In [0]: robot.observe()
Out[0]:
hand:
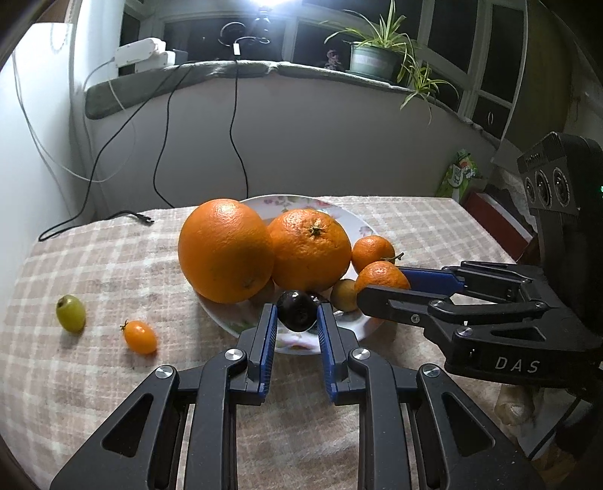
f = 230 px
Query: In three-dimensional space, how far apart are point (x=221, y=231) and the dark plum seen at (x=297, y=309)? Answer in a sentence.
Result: Between point (x=221, y=231) and the dark plum seen at (x=297, y=309), the distance is 6.0 centimetres.
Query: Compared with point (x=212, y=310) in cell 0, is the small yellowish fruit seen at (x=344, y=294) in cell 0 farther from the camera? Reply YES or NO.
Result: YES
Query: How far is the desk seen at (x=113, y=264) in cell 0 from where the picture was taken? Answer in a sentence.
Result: The estimated depth of the desk seen at (x=113, y=264) in cell 0 from the camera is 19.4 centimetres.
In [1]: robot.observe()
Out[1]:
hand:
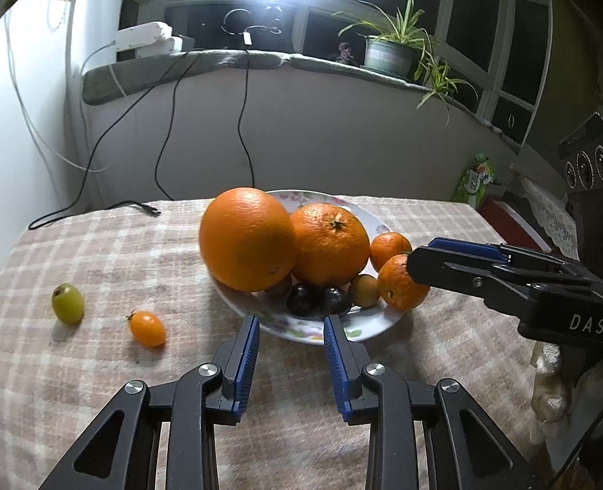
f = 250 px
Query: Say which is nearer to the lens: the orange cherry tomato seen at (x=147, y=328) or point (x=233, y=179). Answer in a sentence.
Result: Between the orange cherry tomato seen at (x=147, y=328) and point (x=233, y=179), the lens is nearest to the orange cherry tomato seen at (x=147, y=328).
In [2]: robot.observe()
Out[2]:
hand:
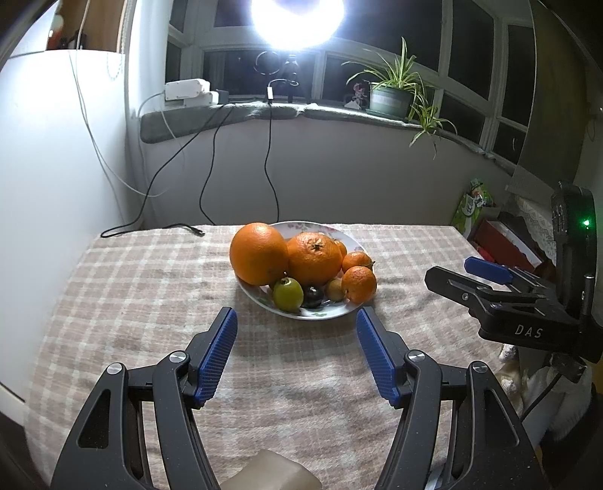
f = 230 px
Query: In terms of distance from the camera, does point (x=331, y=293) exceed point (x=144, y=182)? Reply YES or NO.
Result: NO
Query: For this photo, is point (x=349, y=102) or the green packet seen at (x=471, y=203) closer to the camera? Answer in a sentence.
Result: Point (x=349, y=102) and the green packet seen at (x=471, y=203) differ in depth, and the closer of them is the green packet seen at (x=471, y=203).
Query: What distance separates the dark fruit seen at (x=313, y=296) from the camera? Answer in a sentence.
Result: The dark fruit seen at (x=313, y=296) sits 25.1 centimetres from the camera.
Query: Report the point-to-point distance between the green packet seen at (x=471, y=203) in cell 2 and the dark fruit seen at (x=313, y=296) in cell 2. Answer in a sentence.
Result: The 3D distance between the green packet seen at (x=471, y=203) in cell 2 and the dark fruit seen at (x=313, y=296) in cell 2 comes to 88.9 centimetres.
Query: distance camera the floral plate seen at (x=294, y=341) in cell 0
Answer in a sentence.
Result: The floral plate seen at (x=294, y=341) in cell 0 appears at a camera distance of 14.4 centimetres.
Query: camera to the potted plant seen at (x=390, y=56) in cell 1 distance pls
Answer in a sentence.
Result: The z-distance from the camera to the potted plant seen at (x=390, y=56) in cell 1 is 50.0 centimetres.
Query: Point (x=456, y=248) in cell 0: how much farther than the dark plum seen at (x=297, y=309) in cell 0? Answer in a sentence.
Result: Along the optical axis, point (x=456, y=248) in cell 0 is offset behind the dark plum seen at (x=297, y=309) in cell 0 by 17.5 centimetres.
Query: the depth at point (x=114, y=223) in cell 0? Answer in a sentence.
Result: The estimated depth of point (x=114, y=223) in cell 0 from the camera is 23.7 centimetres.
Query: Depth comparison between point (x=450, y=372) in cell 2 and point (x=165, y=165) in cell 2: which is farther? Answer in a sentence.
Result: Comparing point (x=450, y=372) in cell 2 with point (x=165, y=165) in cell 2, the object at greater depth is point (x=165, y=165) in cell 2.
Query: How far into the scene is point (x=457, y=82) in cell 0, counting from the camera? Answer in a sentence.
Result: The distance between the lens and point (x=457, y=82) in cell 0 is 116.3 centimetres.
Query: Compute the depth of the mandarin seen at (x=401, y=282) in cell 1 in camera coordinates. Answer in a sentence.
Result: Along the camera's viewing axis, the mandarin seen at (x=401, y=282) in cell 1 is 15.7 centimetres out.
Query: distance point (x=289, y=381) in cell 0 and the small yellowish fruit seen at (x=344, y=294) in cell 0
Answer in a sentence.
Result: The Euclidean distance from point (x=289, y=381) in cell 0 to the small yellowish fruit seen at (x=344, y=294) in cell 0 measures 7.6 centimetres.
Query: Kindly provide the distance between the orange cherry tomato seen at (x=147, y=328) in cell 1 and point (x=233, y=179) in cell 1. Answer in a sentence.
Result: The 3D distance between the orange cherry tomato seen at (x=147, y=328) in cell 1 and point (x=233, y=179) in cell 1 comes to 48.1 centimetres.
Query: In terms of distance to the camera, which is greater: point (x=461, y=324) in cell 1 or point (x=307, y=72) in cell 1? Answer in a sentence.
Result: Comparing point (x=461, y=324) in cell 1 with point (x=307, y=72) in cell 1, the object at greater depth is point (x=307, y=72) in cell 1.
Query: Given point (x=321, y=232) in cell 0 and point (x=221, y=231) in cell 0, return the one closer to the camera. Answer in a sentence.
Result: Comparing how far point (x=321, y=232) in cell 0 and point (x=221, y=231) in cell 0 are from the camera, the nearer is point (x=221, y=231) in cell 0.
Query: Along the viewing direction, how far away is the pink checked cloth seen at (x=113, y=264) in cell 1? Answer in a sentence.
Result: The depth of the pink checked cloth seen at (x=113, y=264) in cell 1 is 19.6 centimetres.
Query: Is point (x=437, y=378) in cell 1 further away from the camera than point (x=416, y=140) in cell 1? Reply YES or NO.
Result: NO
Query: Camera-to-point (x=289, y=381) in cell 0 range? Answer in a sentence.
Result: The range from the camera to point (x=289, y=381) in cell 0 is 14.8 centimetres.
